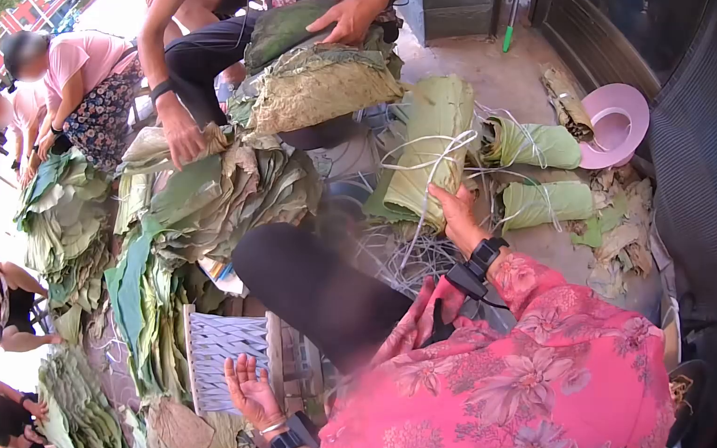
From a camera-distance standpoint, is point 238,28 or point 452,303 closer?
point 452,303

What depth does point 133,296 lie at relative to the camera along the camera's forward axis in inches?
23.05

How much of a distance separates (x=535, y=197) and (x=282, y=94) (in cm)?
59.6

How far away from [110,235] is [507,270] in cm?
132.9

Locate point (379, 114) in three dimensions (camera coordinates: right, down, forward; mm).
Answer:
(71, -349, 882)

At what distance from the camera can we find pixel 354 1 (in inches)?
15.36

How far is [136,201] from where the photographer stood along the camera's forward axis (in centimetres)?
88.5

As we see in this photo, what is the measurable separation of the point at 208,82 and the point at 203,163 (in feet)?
0.911

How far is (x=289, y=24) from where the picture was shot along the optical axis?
0.469 m

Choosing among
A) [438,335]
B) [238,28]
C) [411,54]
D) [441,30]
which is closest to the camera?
[438,335]

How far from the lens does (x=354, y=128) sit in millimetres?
874

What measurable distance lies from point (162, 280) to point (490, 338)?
0.724 meters

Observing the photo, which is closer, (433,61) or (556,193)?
(556,193)

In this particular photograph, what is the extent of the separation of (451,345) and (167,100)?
2.224 feet

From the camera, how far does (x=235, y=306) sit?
0.742 metres

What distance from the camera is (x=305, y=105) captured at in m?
0.396

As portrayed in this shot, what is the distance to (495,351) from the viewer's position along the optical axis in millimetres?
230

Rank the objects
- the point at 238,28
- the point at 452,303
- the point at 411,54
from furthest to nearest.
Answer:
the point at 411,54, the point at 238,28, the point at 452,303

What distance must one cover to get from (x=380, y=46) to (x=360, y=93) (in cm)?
15.9

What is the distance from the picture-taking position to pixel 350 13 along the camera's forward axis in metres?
0.395

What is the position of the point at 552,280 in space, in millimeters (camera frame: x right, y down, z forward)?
(266, 81, 324)

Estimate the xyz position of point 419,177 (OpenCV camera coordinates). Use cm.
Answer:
(11.2, -8.5, 51.9)

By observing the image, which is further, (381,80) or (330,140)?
(330,140)
